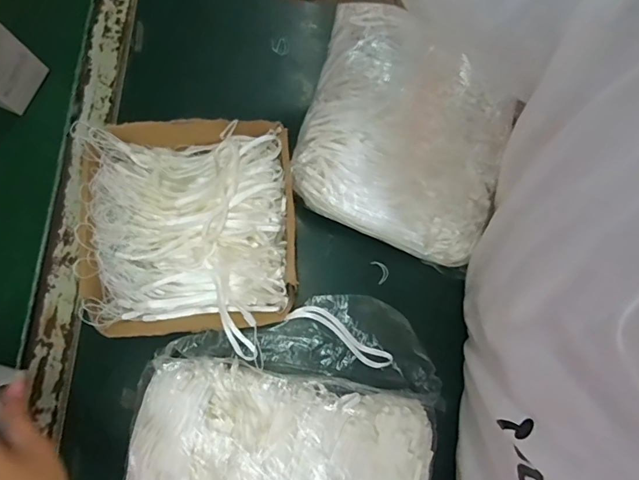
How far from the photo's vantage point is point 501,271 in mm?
342

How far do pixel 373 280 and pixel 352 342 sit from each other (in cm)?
6.6

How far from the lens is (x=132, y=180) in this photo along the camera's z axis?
0.42 metres

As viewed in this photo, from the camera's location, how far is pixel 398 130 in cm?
43.7

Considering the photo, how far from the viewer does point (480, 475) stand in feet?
1.10

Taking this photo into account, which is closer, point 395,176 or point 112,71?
point 395,176

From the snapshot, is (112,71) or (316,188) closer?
(316,188)

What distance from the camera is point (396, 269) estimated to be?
453 mm

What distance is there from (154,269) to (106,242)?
50 millimetres

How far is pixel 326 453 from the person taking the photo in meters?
0.38

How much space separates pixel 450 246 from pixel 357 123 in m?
0.15

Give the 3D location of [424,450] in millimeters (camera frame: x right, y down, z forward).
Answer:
(91, 182, 384)

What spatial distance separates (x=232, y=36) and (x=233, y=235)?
26.9 centimetres

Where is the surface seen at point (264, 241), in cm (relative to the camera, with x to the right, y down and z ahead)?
(-5.3, 0.2, 42.4)

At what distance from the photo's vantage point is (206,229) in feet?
1.37

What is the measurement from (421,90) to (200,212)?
251 millimetres

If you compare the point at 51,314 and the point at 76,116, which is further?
the point at 76,116

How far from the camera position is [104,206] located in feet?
1.38

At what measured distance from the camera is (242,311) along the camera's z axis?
0.41 m

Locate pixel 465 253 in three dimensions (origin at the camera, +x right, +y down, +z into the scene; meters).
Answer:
(0.142, 0.014, 0.440)

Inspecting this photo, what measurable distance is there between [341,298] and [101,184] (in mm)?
253
